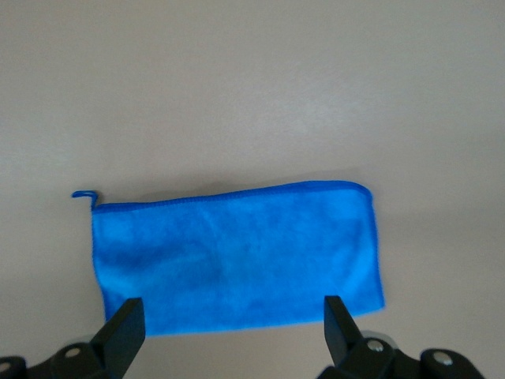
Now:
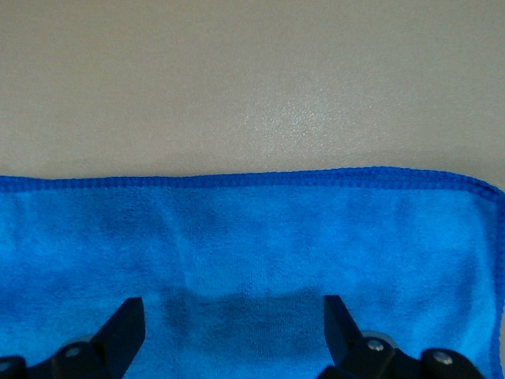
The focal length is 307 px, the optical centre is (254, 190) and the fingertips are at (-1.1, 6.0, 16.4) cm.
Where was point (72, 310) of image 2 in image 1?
[165, 264]
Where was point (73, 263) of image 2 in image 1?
[163, 242]
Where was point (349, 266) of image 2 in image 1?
[298, 231]
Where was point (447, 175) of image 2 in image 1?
[343, 181]
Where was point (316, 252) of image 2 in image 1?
[280, 226]
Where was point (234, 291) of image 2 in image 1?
[242, 248]
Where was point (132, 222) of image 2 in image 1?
[189, 219]
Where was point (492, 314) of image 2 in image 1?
[371, 248]
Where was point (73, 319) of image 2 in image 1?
[166, 268]
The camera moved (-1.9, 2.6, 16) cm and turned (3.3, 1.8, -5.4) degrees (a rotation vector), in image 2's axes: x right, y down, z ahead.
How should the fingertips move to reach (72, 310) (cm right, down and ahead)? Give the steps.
In image 1: (165, 264)
Lens distortion: small
With the camera's turn undone = (165, 264) rotated by (-3.3, -1.8, 5.4) degrees = (145, 274)
Disparity in x = 145 - 72 = 73 px
Pixels from centre = 145 - 254 = -109 px
Depth = (focal length · move right - pixels from centre · move ahead) / disparity = (307 · (-1.9) - (-109) · 16) / 73 = (-583.3 - (-1744)) / 73 = 1160.7 / 73 = 15.9 cm
Right of the camera ≈ -9.6 cm
Down from the camera ≈ 6.3 cm
Offset = (right, down, depth) - fingertips = (-9.6, 6.3, 15.9) - (-1.1, 6.0, 16.4) = (-8.5, 0.3, -0.5) cm
Between the fingers? no
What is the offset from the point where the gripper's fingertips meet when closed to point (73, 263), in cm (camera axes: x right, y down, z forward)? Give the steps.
In image 1: (163, 242)
Lens distortion: small
With the camera's turn undone = (163, 242) rotated by (-3.3, -1.8, 5.4) degrees = (146, 252)
Disparity in x = 146 - 73 = 73 px
Pixels from centre = 146 - 254 = -108 px
Depth = (focal length · move right - pixels from centre · move ahead) / disparity = (307 · (-1.9) - (-108) · 16) / 73 = (-583.3 - (-1728)) / 73 = 1144.7 / 73 = 15.7 cm
Right of the camera = (x - centre x) · depth / focal length = (73 - 254) · 15.7 / 307 = -9.3 cm
Down from the camera = (y - centre y) · depth / focal length = (263 - 190) · 15.7 / 307 = 3.7 cm
Offset = (right, down, depth) - fingertips = (-9.3, 3.7, 15.7) - (-1.1, 6.0, 16.4) = (-8.2, -2.3, -0.7) cm
Between the fingers? no
